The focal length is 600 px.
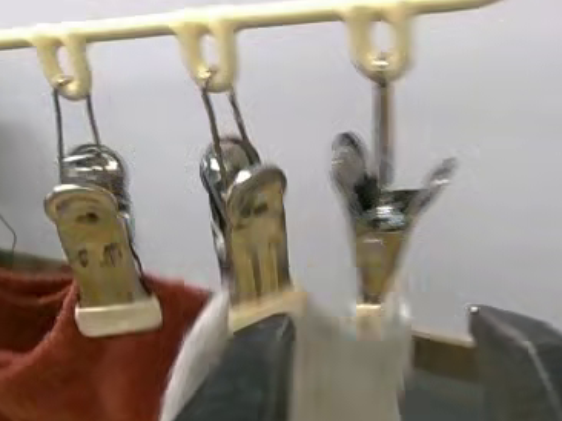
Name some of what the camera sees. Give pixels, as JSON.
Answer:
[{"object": "grey fabric", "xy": [340, 420]}]

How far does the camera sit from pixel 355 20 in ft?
0.57

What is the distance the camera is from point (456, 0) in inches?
6.68

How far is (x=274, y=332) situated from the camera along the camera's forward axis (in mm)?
87

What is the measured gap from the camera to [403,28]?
0.17 meters

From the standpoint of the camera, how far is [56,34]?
18.8cm

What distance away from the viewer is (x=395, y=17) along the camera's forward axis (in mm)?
173

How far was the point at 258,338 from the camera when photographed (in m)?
0.09

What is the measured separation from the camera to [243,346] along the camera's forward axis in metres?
0.08
